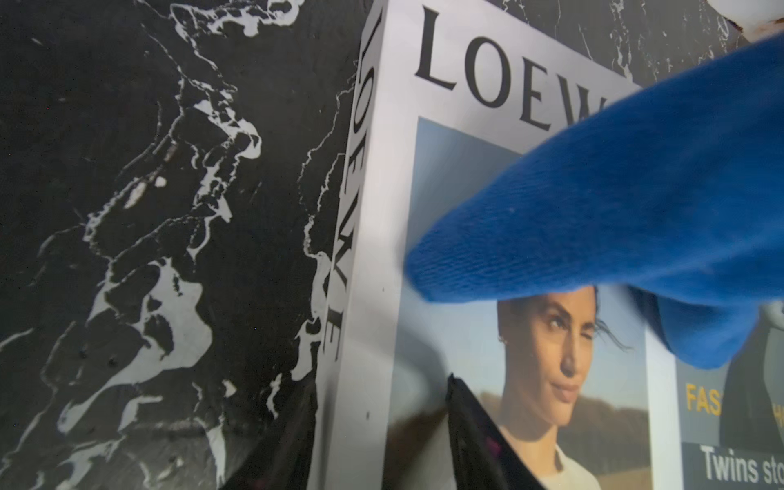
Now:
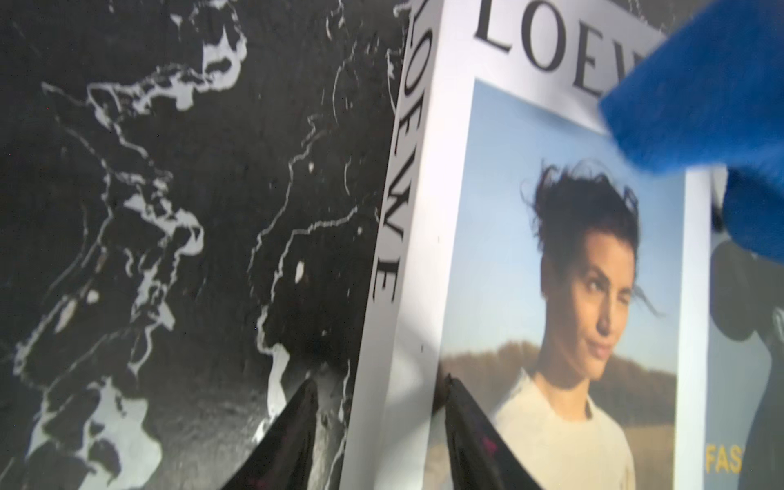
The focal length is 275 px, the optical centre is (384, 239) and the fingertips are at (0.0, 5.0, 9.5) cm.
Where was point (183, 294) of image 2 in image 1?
[240, 193]
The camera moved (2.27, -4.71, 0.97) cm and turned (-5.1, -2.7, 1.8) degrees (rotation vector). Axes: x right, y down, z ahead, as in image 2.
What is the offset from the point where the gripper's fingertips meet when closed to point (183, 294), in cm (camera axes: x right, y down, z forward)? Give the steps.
In image 1: (240, 193)
Lens distortion: small
Without the rotation = (240, 193) rotated by (5.1, 2.7, -1.8) degrees = (252, 173)
Disparity in y = 173 - 294 = -121 px
Pixels from centre = 173 - 239 = -66 px
Depth = (focal length * move down - pixels from centre * move ahead) / disparity = (275 * (-4.71) - (-66) * 0.97) / (-121) = (-1295.25 - (-64.02)) / (-121) = -1231.23 / (-121) = 10.2 cm
Right of the camera = (x - centre x) * depth / focal length = (183 - 384) * 10.2 / 275 = -7.5 cm
Down from the camera = (y - centre y) * depth / focal length = (294 - 239) * 10.2 / 275 = 2.0 cm
Offset = (right, down, depth) - fingertips = (-7.5, 2.0, 10.2) - (0.0, 5.0, 9.5) = (-7.5, -3.0, 0.7) cm
Would closing now pinch that exact spot? no
